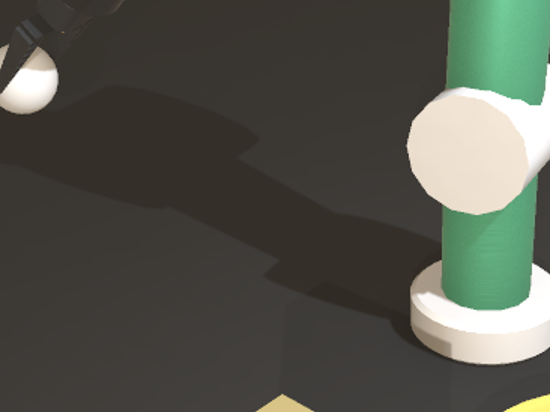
The vector from the ball @ (26, 83) to the spot at (340, 68) has a length of 20.9 in.
The scene depth at the spot at (475, 301) is 31.2 in.
The Euclidean distance from the spot at (475, 301) to the spot at (435, 247) measures 6.5 in.
The image puts the spot at (370, 161) at a depth of 44.3 in.
Along the camera's viewing axis, the ball @ (26, 83) is 38.1 in out.
